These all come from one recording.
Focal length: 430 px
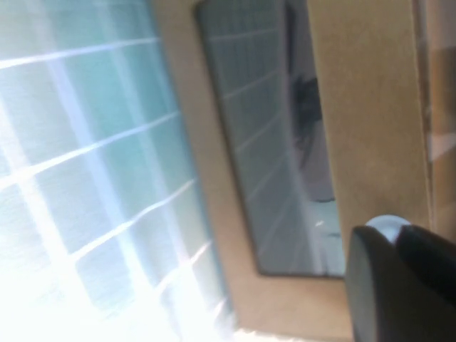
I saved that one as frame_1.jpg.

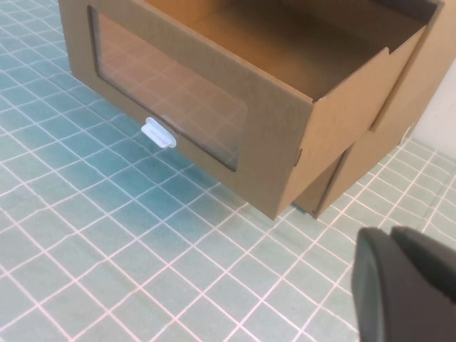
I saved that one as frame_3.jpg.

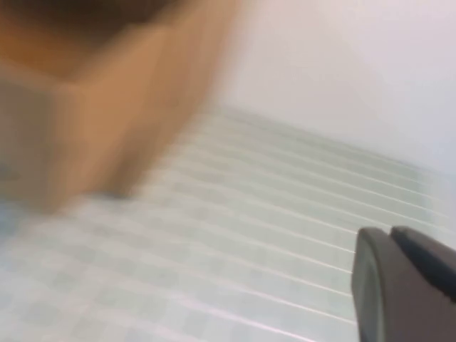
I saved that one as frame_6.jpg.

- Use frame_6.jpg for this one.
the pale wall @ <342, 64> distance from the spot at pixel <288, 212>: 0.29 m.
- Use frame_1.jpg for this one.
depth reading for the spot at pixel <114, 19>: 0.26 m.
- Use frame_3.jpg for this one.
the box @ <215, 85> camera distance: 0.34 m.
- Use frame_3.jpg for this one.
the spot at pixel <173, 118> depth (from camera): 0.39 m.
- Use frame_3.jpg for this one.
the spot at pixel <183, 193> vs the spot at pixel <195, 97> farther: The spot at pixel <183, 193>.
